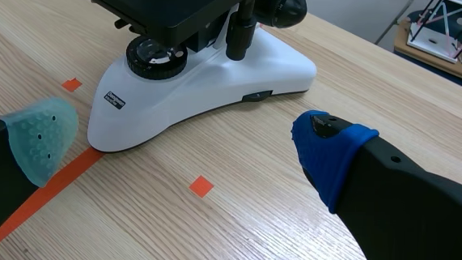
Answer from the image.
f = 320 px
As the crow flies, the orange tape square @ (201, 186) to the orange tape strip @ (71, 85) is 21.4 cm.
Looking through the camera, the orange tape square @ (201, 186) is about 33.8 cm away.
